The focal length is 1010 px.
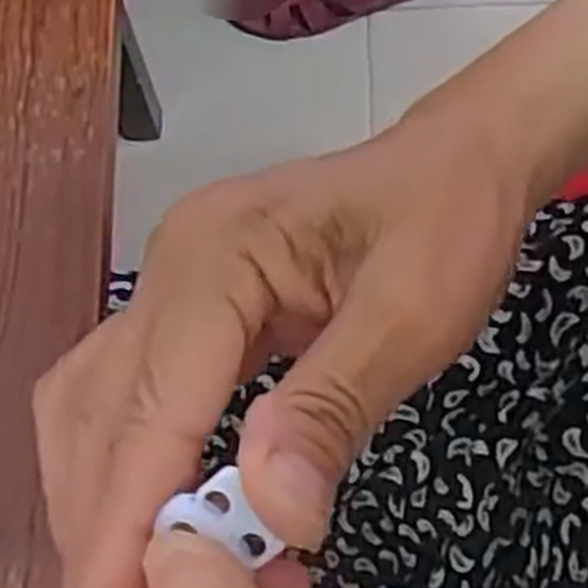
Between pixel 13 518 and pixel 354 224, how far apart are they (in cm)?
16.2

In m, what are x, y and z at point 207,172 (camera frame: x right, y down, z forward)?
(-0.080, -0.112, 0.930)

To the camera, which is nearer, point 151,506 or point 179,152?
point 151,506

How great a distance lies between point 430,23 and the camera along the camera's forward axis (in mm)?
932

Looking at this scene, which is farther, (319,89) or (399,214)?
(319,89)

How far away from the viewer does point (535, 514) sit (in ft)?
1.326

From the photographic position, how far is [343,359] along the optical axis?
0.202 meters

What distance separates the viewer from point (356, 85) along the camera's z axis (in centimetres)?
94.5

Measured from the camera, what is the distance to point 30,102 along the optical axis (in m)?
0.344

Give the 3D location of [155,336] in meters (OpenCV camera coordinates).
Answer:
(-0.028, 0.008, 0.201)

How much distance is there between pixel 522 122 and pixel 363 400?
0.285 ft

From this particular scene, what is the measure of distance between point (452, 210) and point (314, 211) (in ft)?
0.102

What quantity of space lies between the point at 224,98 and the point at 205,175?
74 millimetres

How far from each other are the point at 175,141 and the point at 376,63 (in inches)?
7.92

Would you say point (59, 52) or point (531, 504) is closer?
point (59, 52)

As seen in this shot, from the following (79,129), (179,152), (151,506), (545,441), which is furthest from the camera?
(179,152)

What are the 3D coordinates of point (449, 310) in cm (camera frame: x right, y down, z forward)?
(3.2, 0.3, 20.9)

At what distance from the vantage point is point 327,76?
93.8 centimetres

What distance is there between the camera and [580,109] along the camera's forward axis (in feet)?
0.827

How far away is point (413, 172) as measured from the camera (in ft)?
0.744

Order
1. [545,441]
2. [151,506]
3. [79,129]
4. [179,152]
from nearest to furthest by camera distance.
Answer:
[151,506] < [79,129] < [545,441] < [179,152]

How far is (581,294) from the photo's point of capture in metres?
0.423

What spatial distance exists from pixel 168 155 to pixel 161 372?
0.739 m
